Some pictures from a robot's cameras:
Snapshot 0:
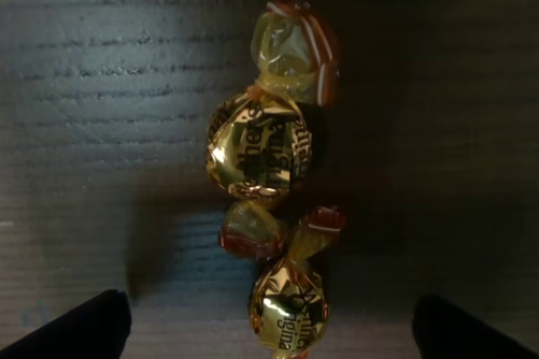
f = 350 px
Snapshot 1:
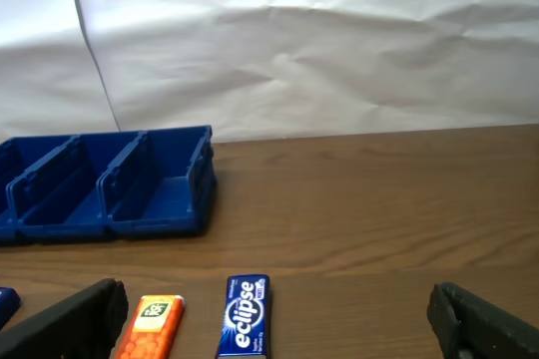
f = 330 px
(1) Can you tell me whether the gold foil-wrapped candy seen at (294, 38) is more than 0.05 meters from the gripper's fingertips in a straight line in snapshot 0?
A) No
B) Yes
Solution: B)
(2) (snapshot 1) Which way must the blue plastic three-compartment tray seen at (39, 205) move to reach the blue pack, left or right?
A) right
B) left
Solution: A)
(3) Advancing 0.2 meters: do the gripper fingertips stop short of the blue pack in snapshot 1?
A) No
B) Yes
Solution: A)
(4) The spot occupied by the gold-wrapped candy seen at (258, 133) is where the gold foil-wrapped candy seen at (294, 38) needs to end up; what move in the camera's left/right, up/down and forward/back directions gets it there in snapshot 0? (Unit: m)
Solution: 0.007 meters to the left, 0.017 meters down, 0.005 meters forward
